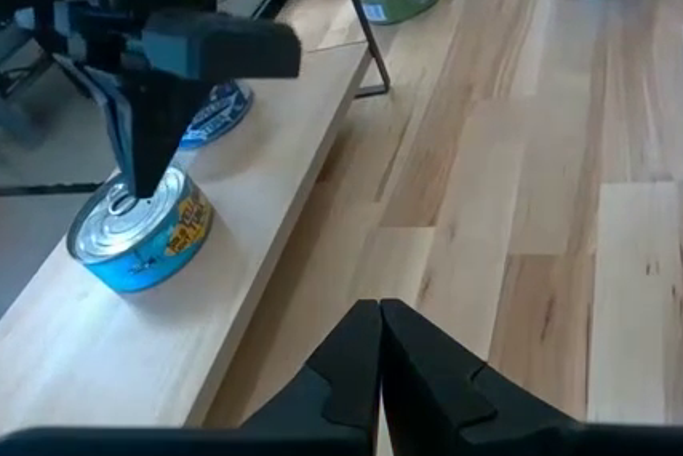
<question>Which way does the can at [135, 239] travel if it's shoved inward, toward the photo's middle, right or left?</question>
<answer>right</answer>
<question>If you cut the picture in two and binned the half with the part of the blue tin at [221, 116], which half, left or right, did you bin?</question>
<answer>left</answer>
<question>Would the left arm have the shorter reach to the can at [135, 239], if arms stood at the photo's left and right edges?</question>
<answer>yes</answer>
